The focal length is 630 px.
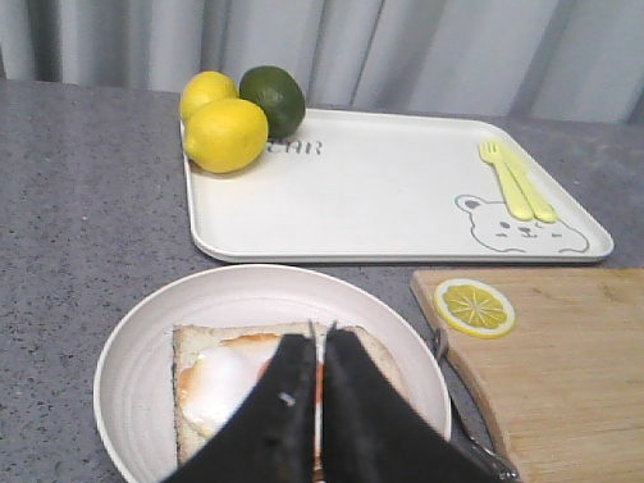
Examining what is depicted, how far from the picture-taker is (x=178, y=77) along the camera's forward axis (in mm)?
701

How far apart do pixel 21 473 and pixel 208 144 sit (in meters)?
0.304

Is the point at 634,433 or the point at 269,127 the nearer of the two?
the point at 634,433

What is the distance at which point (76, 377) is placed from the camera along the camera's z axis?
1.197 feet

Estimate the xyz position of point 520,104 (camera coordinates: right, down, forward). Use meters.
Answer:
(0.268, -0.185, 0.848)

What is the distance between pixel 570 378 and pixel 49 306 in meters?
0.341

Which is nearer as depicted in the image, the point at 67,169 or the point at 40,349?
the point at 40,349

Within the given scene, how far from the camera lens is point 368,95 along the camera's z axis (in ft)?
2.557

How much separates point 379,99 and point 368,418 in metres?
0.740

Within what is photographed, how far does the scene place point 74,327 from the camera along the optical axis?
1.299 ft

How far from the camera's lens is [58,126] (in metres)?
0.592

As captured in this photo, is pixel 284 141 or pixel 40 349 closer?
pixel 40 349

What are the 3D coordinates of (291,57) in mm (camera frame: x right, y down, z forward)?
(-35, -211, 713)

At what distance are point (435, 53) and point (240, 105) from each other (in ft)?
1.125

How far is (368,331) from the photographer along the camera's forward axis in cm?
40.8

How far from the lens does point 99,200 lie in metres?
0.508

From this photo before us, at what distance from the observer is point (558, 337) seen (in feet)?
1.470
